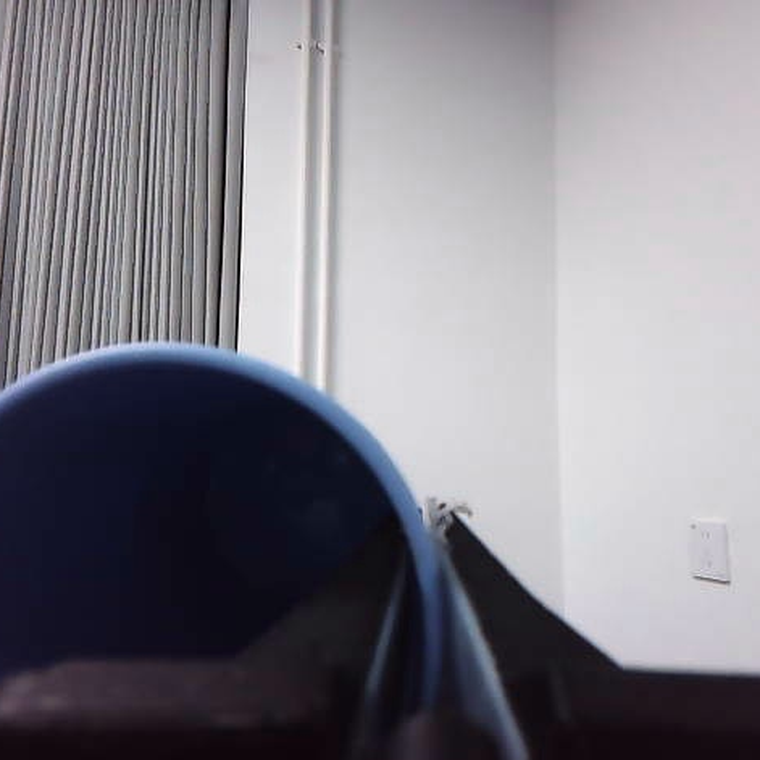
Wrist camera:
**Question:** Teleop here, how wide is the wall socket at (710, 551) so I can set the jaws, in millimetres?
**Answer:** 74 mm

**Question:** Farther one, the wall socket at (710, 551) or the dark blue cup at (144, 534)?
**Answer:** The wall socket

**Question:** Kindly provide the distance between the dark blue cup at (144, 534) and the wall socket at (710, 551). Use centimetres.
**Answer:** 122.3 cm

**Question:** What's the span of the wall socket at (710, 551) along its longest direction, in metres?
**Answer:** 0.107 m

